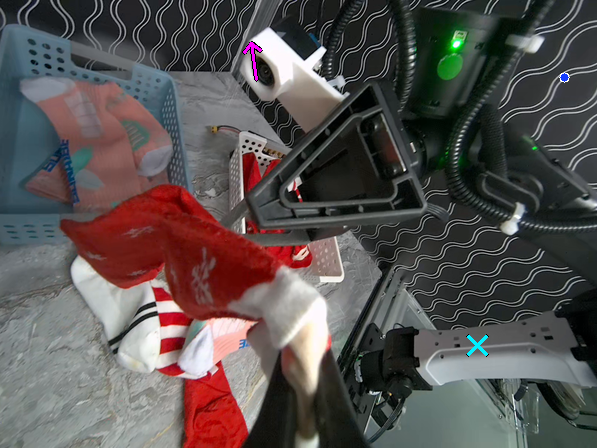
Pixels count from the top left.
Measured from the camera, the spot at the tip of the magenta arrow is 13.6 cm away.
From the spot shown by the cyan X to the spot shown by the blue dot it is 42.1 cm.
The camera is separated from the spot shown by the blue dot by 37.6 cm.
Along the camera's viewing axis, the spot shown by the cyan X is 33.6 cm out.
